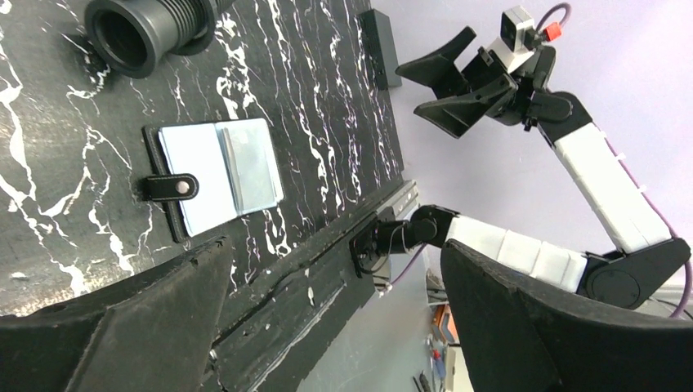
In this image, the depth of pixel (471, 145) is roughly 818 millimeters.
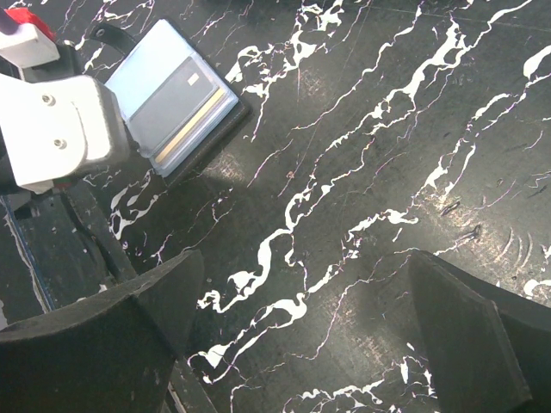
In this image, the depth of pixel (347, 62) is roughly 293 millimeters.
